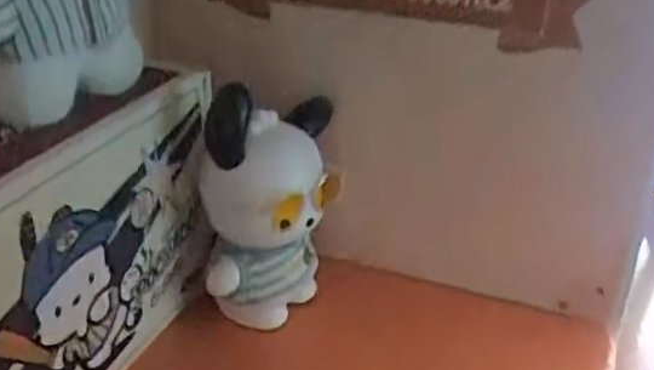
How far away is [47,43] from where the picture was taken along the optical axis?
434 mm

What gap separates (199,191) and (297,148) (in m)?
0.081

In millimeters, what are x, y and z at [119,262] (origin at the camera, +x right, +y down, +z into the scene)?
(-140, 52, 485)

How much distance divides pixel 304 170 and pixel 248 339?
0.147 meters

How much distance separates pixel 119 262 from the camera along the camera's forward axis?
48.5cm

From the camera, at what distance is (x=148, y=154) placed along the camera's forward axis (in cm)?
49.8

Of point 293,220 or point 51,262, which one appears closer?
point 51,262

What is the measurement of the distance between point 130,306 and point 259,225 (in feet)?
0.359

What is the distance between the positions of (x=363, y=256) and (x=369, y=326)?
75 millimetres

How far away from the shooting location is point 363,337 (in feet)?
2.089

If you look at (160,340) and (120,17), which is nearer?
(120,17)

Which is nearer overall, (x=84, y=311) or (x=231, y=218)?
(x=84, y=311)

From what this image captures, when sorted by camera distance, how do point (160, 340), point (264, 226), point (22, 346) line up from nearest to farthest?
point (22, 346) < point (264, 226) < point (160, 340)

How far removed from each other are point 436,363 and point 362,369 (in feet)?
0.234

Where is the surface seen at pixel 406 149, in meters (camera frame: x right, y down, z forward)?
(0.063, -0.028, 0.567)

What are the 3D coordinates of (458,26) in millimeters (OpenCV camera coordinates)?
(93, -112, 506)

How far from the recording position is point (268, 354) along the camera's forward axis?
59.1 cm

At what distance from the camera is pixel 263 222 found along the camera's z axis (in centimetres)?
50.7

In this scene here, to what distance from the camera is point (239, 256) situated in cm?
54.7

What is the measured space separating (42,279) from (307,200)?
0.619ft

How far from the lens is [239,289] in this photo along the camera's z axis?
55.6 centimetres

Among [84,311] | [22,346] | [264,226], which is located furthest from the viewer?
[264,226]

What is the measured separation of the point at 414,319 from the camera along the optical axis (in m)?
0.645
